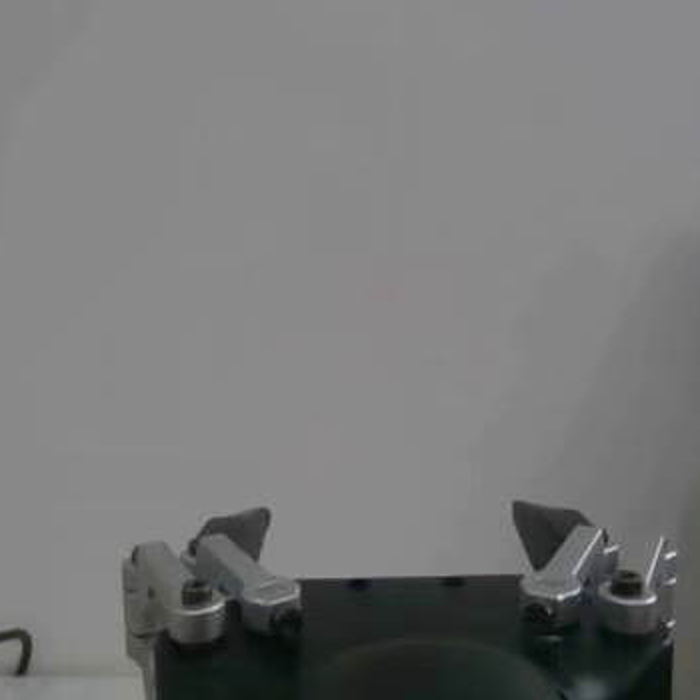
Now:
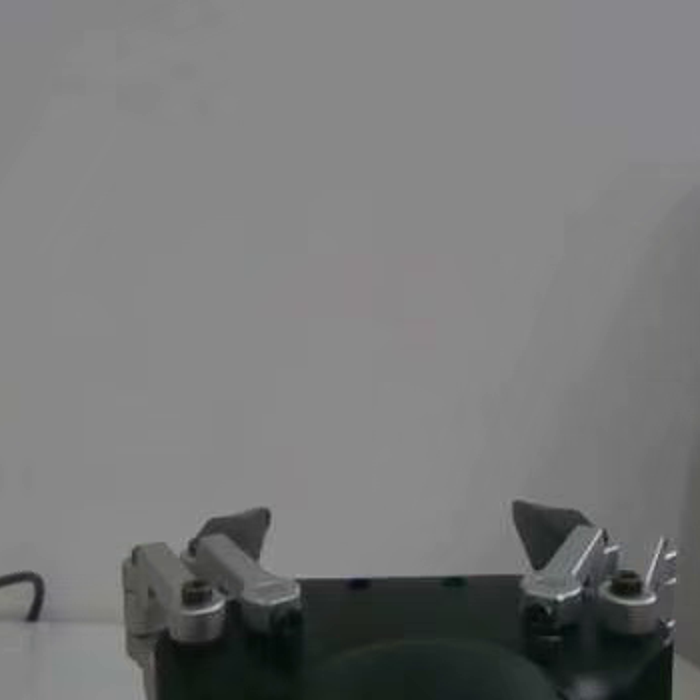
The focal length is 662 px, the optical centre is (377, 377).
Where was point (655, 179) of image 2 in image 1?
[643, 229]
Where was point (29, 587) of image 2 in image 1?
[17, 644]
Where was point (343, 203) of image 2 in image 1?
[329, 258]
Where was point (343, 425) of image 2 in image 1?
[329, 477]
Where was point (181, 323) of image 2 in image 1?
[169, 378]
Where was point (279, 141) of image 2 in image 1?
[266, 198]
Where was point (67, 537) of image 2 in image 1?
[57, 589]
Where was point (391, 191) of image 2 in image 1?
[377, 246]
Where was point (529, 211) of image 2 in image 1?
[515, 263]
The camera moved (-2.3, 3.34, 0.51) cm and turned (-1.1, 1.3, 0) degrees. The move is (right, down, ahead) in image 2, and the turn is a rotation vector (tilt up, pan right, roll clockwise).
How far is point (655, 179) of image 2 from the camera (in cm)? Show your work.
Same point in image 1: (643, 229)
Lens distortion: small
With the camera's turn undone = (643, 229) rotated by (1.1, -1.3, 0) degrees = (627, 217)
Parallax in y = 217 - 179 = 38 px
Pixels from centre = 217 - 377 = -160 px
Depth = (focal length · move down - pixels from centre · move ahead) / parallax = (662 · 3.34 - (-160) · 0.51) / 38 = (2211.08 - (-81.6)) / 38 = 2292.68 / 38 = 60.3 cm
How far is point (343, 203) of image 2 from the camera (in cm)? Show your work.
Same point in image 1: (329, 258)
Lens distortion: small
With the camera's turn undone = (329, 258) rotated by (1.1, -1.3, 0) degrees = (314, 245)
Parallax in y = 245 - 203 = 42 px
Pixels from centre = 245 - 377 = -132 px
Depth = (focal length · move down - pixels from centre · move ahead) / parallax = (662 · 3.34 - (-132) · 0.51) / 42 = (2211.08 - (-67.32)) / 42 = 2278.4 / 42 = 54.2 cm
